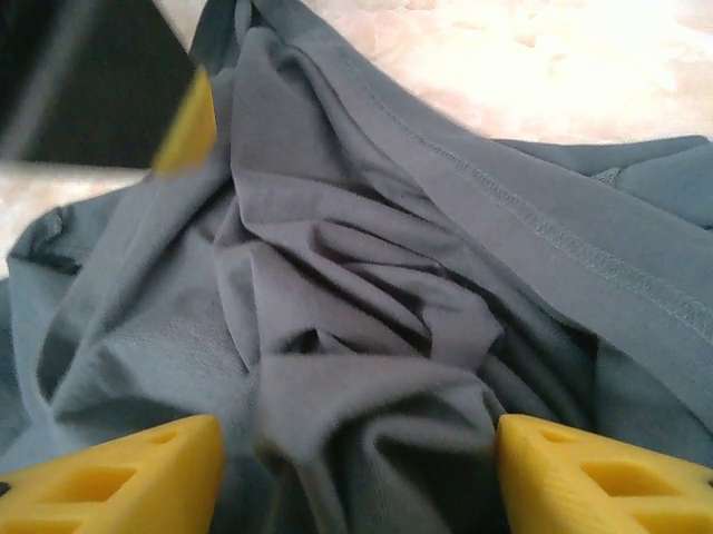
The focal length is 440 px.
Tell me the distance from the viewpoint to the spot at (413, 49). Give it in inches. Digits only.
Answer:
9.9
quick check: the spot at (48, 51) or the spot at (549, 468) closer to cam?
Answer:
spot at (549, 468)
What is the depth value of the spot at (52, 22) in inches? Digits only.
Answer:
3.9
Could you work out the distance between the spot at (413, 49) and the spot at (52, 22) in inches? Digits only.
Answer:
7.8
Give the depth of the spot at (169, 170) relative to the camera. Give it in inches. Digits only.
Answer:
5.3
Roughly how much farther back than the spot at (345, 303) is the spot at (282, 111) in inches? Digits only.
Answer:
2.3
